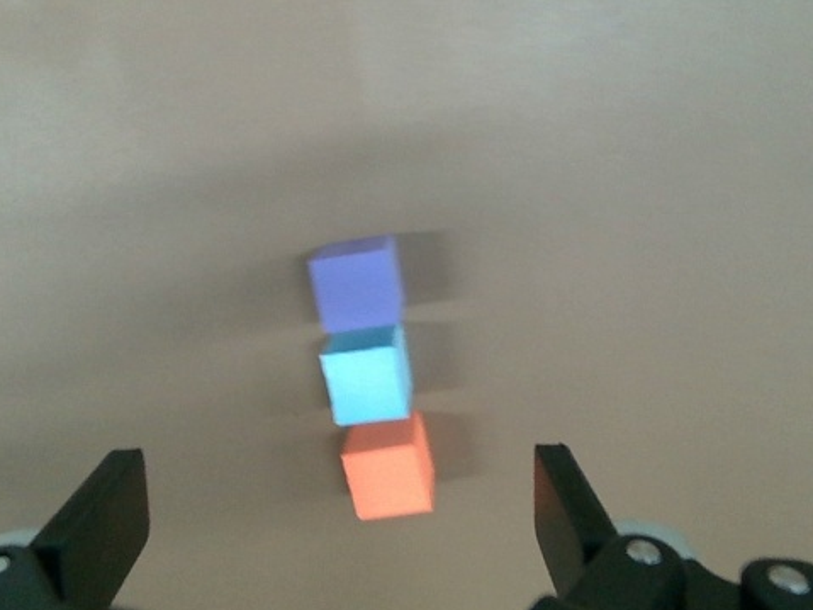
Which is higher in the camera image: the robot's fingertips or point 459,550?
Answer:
the robot's fingertips
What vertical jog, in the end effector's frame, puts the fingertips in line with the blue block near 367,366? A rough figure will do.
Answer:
0.10 metres down
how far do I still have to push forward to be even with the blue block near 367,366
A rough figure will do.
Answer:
0.36 metres
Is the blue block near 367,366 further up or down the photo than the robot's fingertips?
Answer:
up
